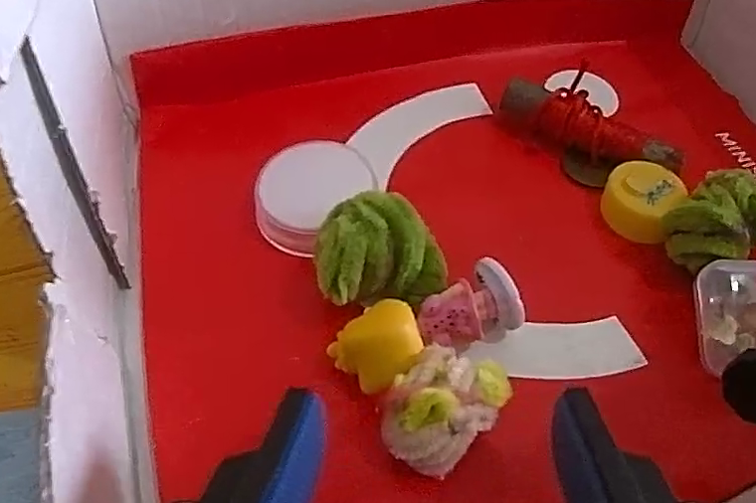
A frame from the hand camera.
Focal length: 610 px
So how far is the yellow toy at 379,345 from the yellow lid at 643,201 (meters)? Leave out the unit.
0.102
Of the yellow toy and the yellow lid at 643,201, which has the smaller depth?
yellow toy
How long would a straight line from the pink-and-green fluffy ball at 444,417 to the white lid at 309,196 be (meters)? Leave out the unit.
0.085
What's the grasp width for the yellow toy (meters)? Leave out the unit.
0.023
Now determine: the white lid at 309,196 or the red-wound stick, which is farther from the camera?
red-wound stick
